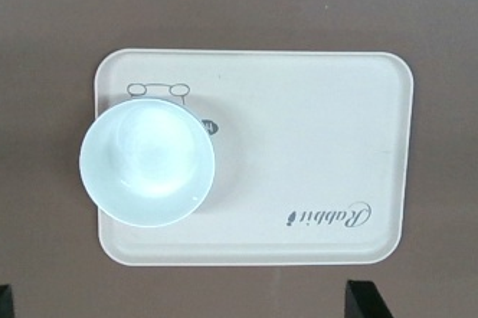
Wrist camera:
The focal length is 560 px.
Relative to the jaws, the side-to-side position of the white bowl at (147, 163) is 5.7 cm left.
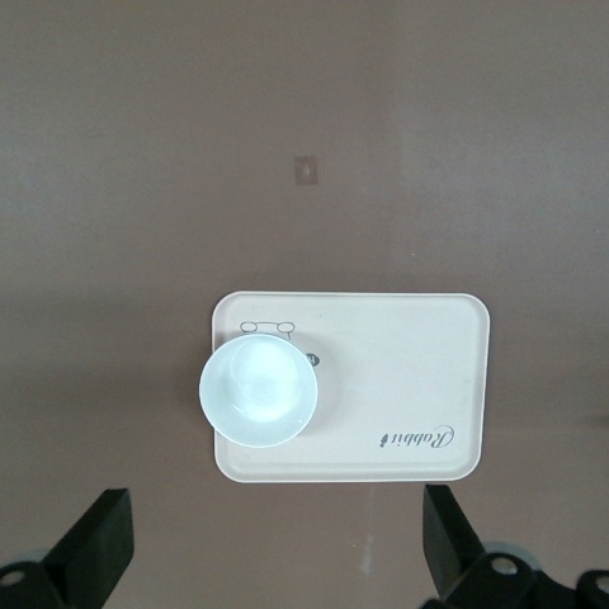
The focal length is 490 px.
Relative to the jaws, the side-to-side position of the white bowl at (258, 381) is 4.8 cm left.
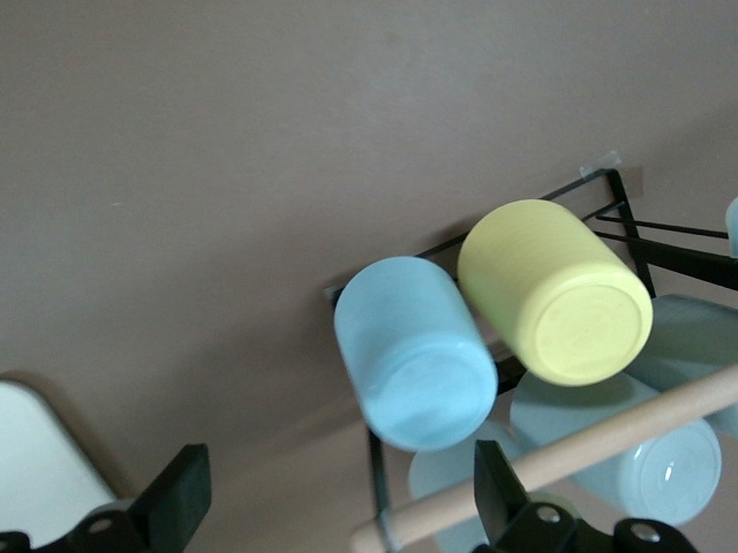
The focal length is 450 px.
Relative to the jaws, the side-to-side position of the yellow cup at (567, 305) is 8.9 cm right.
